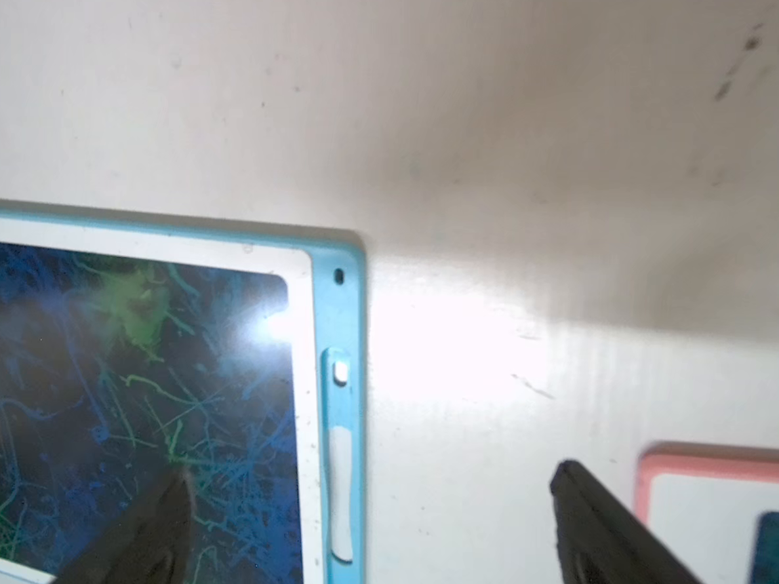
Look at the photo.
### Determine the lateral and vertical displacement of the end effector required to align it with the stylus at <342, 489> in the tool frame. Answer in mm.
Shift 7 millimetres left and 54 millimetres down.

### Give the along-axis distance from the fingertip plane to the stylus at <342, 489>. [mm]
About 41 millimetres along the axis.

